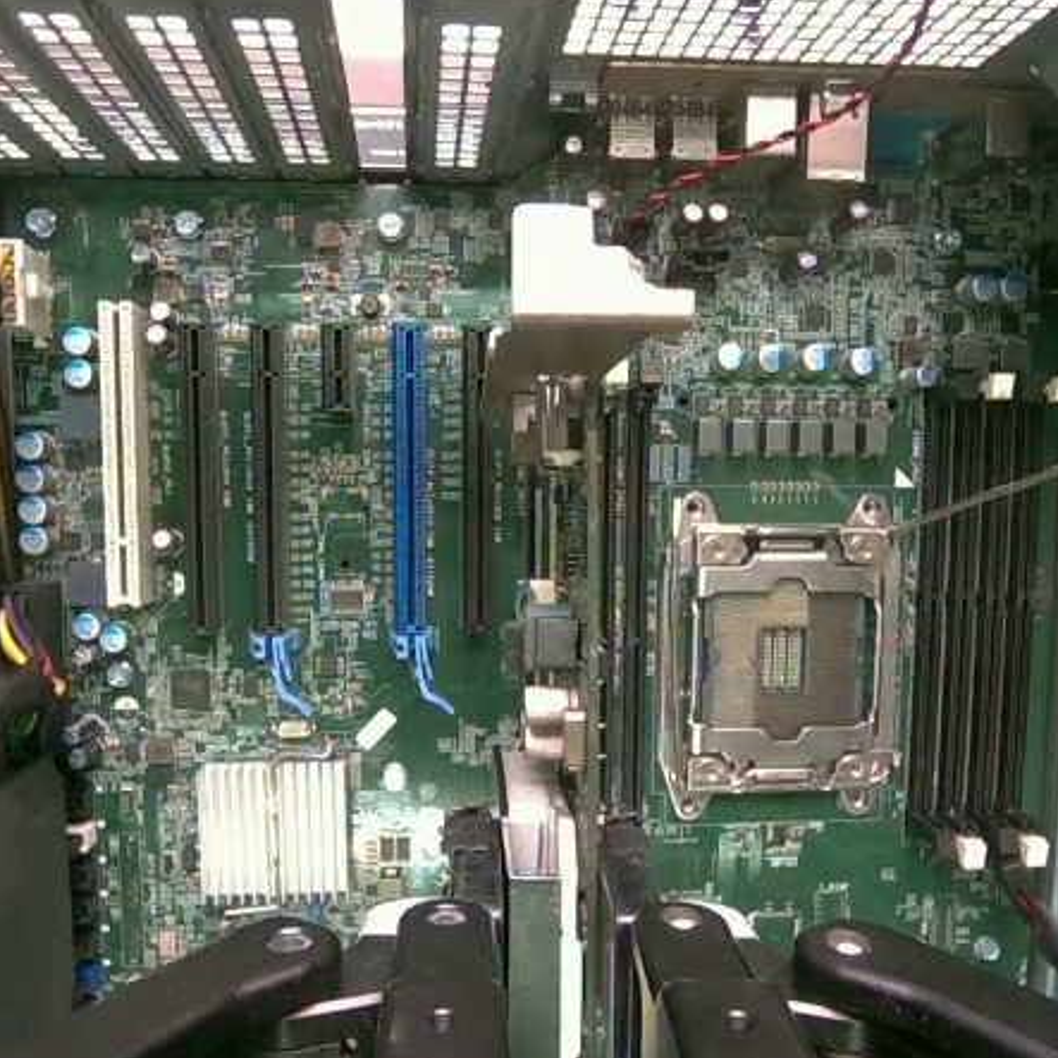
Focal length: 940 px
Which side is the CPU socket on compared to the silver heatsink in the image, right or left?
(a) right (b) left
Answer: a
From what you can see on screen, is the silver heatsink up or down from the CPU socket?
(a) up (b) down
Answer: b
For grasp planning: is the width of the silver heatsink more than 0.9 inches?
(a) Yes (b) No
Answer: a
